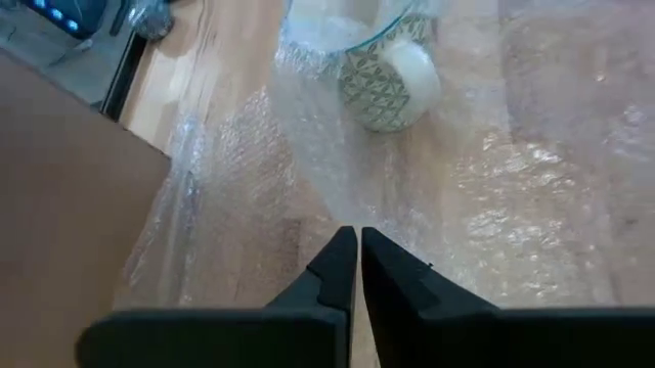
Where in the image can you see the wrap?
[308,153]

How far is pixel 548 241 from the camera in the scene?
0.20 metres

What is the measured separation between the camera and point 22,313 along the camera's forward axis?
19.2 centimetres

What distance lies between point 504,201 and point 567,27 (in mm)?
141

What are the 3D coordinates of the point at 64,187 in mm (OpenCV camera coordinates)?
(-180, 0, 222)

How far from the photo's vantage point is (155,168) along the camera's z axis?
0.989 feet

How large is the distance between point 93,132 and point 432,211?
257mm

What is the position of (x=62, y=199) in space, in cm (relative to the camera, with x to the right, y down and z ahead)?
(-18.0, 0.9, 22.0)

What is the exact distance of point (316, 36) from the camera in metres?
0.19

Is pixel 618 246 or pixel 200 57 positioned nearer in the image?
pixel 618 246

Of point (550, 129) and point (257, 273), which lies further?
point (257, 273)

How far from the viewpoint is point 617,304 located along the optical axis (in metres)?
0.17

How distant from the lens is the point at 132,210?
10.81 inches

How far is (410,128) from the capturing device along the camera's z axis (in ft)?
0.87

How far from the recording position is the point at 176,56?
0.47 m

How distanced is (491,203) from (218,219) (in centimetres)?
24.1

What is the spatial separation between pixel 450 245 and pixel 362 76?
0.409ft

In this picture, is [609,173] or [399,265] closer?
[399,265]
